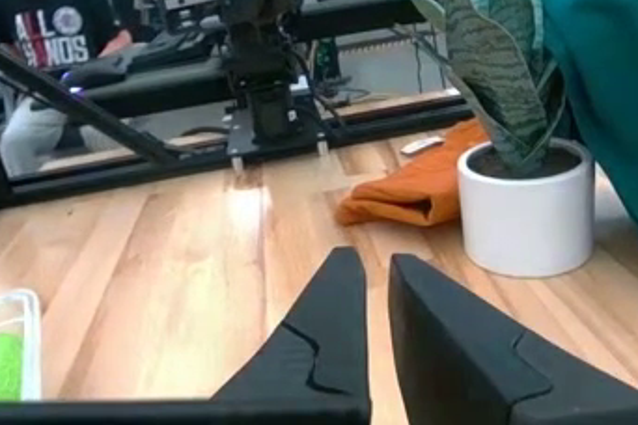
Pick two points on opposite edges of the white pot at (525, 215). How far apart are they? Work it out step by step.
Actual size ≈ 9.0 cm
Opposite edges: (462, 213), (592, 206)
Apparent size = sqrt((592 - 462)^2 + (213 - 206)^2) = 130 px
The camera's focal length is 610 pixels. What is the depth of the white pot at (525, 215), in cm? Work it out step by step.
Depth = focal length * actual size / apparent size = 610 * 9.0 / 130 = 42.2 cm
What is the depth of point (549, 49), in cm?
39.6
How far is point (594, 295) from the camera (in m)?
0.403
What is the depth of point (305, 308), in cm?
8.0
